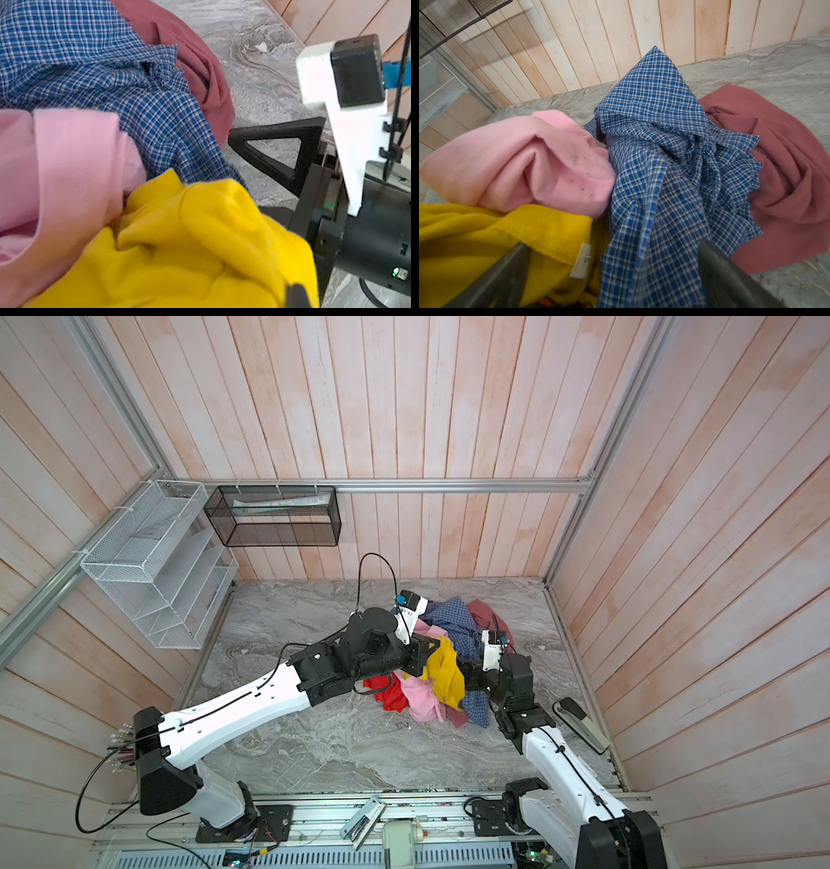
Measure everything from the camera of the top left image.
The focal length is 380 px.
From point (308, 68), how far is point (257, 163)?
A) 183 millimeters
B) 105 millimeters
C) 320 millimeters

B

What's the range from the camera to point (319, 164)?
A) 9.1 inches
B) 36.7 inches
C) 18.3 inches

A

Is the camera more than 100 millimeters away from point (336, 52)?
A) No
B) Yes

B

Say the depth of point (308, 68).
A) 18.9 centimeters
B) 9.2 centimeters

A

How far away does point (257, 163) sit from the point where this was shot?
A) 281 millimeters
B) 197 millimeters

A

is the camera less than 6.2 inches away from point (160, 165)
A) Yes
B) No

B

